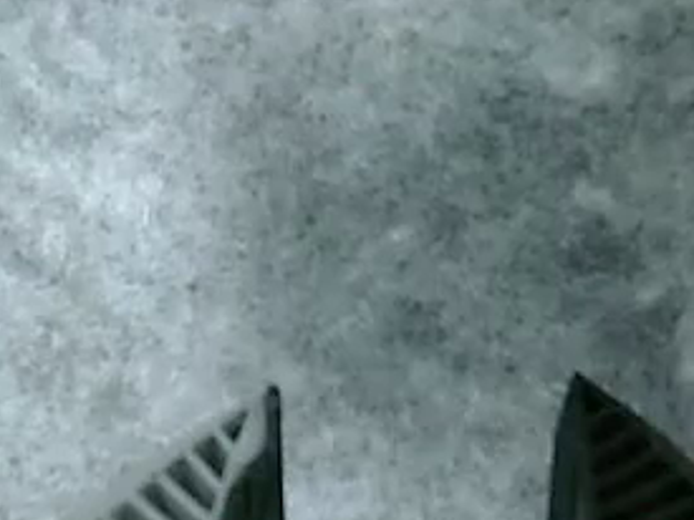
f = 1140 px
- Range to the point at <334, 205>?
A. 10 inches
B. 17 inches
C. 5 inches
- C.
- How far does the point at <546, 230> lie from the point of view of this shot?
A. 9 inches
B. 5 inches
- B.
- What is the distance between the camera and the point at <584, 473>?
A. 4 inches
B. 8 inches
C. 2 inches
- A.
